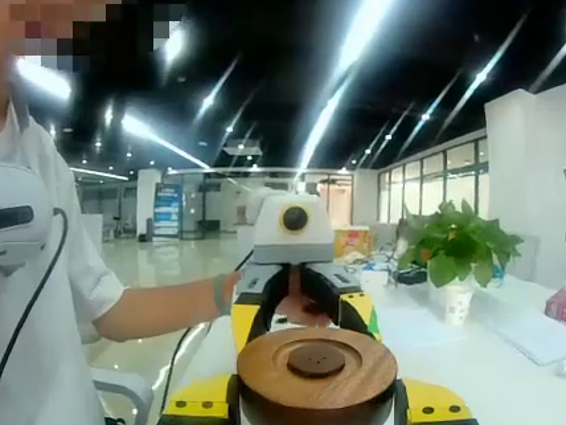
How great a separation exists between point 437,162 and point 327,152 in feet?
7.06

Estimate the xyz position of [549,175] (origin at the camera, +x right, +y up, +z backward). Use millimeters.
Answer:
(2674, 492, -1908)

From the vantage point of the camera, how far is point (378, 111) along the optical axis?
4.16 meters

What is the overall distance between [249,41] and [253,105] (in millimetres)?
1555

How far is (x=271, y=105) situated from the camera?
4228 millimetres

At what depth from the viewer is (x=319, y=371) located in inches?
3.70

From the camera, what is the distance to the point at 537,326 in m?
0.42

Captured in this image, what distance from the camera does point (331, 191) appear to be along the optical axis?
5506 mm

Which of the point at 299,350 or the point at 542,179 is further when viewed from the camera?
the point at 542,179

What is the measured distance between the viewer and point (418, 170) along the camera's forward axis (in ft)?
17.14

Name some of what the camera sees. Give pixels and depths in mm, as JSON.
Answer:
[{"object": "potted plant", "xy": [460, 244], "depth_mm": 622}, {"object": "lid", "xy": [318, 381], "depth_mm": 91}]

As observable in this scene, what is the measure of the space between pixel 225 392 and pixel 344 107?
14.707ft

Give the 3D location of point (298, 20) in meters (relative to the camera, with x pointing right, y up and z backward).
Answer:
(0.067, 1.894, -2.309)

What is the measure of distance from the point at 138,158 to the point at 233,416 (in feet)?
20.68

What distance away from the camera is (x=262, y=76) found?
342.1 cm

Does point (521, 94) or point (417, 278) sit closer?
point (417, 278)

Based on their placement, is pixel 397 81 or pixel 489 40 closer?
pixel 489 40

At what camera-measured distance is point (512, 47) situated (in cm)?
183.5
